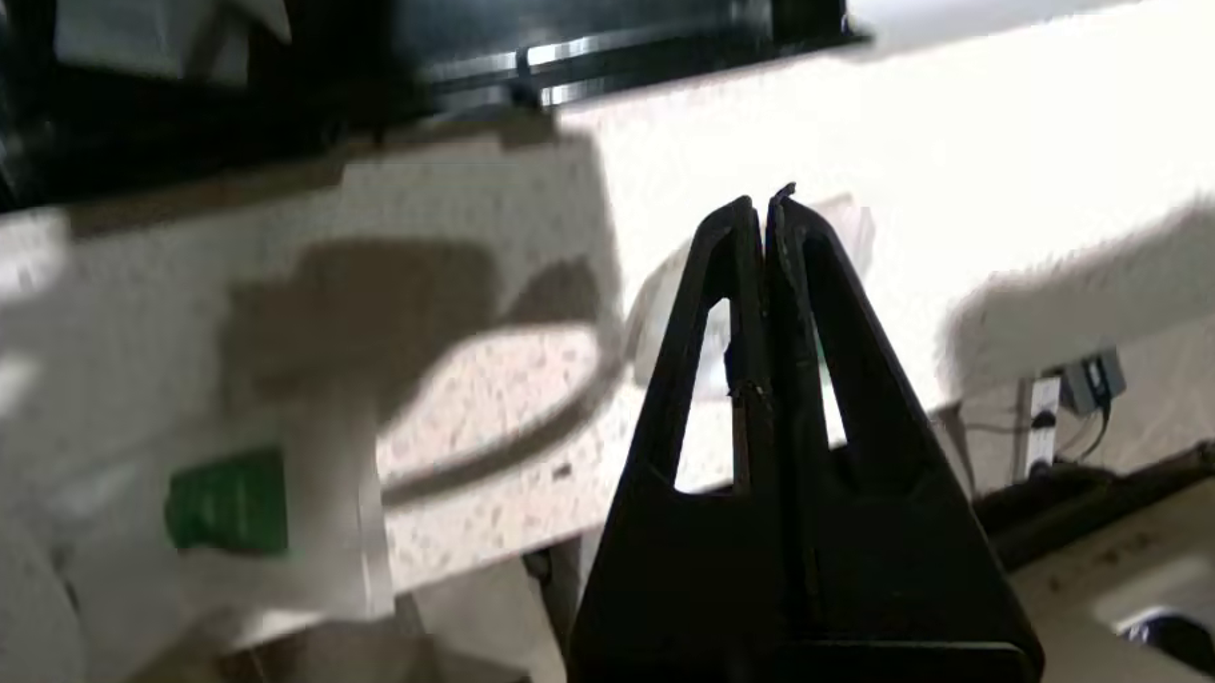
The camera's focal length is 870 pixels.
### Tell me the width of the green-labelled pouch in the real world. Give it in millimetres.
29 mm

